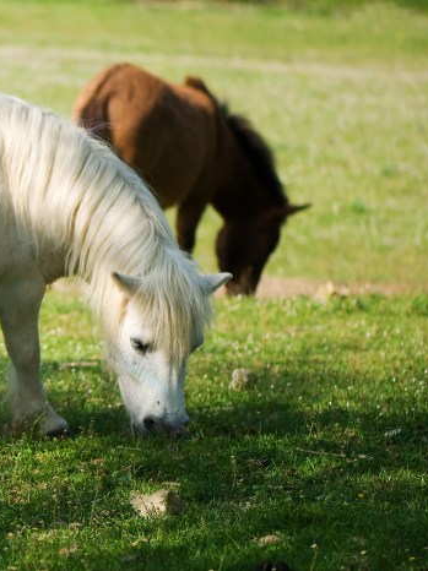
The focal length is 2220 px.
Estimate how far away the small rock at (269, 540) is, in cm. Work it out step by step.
Edge pixels: (255, 542), (280, 537)
Real size ~ 12.0 cm
Apparent size = sqrt((280 - 255)**2 + (542 - 537)**2) = 25 px
Distance = focal length * real size / apparent size = 2220 * 12.0 / 25 = 1065.6 cm
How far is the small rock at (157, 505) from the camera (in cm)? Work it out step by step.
Edge pixels: (132, 507), (182, 499)
Real size ~ 26.1 cm
Apparent size = sqrt((182 - 132)**2 + (507 - 499)**2) = 51 px
Distance = focal length * real size / apparent size = 2220 * 26.1 / 51 = 1136.1 cm
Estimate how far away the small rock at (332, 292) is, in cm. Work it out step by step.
Edge pixels: (314, 297), (349, 289)
Real size ~ 39.2 cm
Apparent size = sqrt((349 - 314)**2 + (297 - 289)**2) = 36 px
Distance = focal length * real size / apparent size = 2220 * 39.2 / 36 = 2417.3 cm
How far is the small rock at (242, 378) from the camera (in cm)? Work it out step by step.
Edge pixels: (230, 379), (255, 379)
Real size ~ 19.0 cm
Apparent size = 255 - 230 = 25 px
Distance = focal length * real size / apparent size = 2220 * 19.0 / 25 = 1687.2 cm
